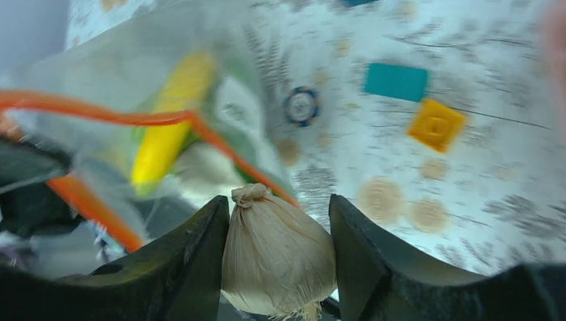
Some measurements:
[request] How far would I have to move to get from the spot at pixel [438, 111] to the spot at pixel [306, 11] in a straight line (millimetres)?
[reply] around 163 millimeters
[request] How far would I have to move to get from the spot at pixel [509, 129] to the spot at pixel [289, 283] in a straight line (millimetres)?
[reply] around 216 millimeters
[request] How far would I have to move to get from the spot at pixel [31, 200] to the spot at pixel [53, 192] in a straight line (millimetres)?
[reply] around 25 millimeters
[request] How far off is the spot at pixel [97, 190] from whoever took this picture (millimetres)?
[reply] around 220 millimeters
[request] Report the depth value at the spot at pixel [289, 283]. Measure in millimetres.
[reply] around 124 millimeters
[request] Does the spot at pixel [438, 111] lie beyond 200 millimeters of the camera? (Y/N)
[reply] Y
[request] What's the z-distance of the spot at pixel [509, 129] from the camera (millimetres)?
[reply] around 253 millimeters
